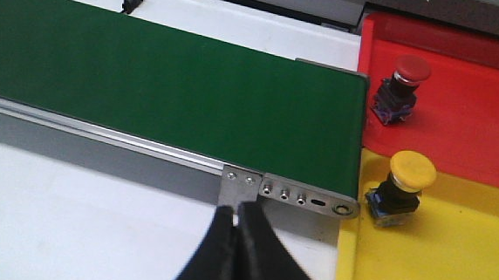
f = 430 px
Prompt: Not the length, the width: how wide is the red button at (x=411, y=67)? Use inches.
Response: About 1.4 inches, judging by the image.

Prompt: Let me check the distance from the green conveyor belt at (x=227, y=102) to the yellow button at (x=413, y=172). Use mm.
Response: I'd say 169 millimeters.

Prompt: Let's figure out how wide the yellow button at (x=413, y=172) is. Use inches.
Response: Close to 1.4 inches.

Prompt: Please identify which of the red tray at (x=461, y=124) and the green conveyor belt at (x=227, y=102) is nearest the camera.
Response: I'd say the green conveyor belt.

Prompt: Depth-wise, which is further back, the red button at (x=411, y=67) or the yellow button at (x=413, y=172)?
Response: Looks like the red button.

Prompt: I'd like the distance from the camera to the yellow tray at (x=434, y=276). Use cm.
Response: 37.5 centimeters or so.

